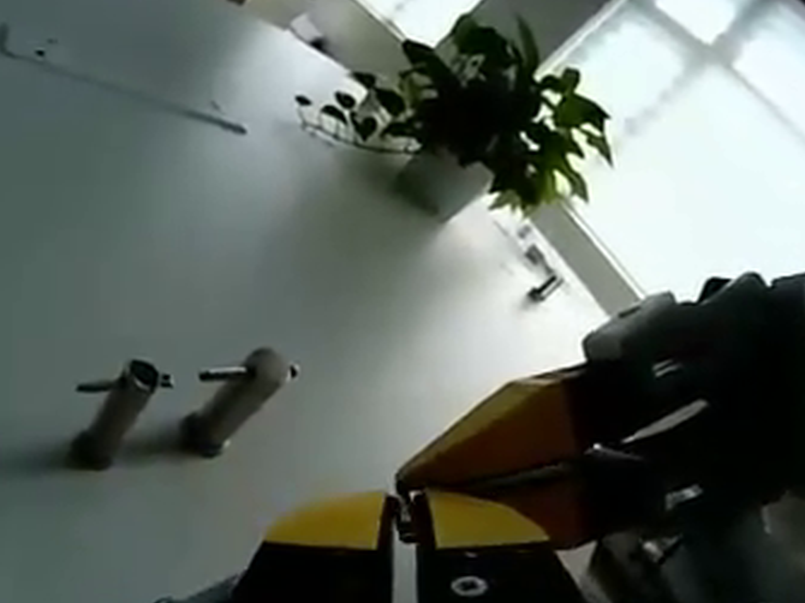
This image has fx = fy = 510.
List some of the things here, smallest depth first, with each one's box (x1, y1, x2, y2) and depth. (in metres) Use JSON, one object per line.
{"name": "gray metal cylinder", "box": [70, 360, 168, 468], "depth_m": 0.156}
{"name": "gray metal cylinder", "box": [180, 348, 298, 456], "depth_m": 0.208}
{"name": "green potted plant", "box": [298, 14, 610, 219], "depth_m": 0.785}

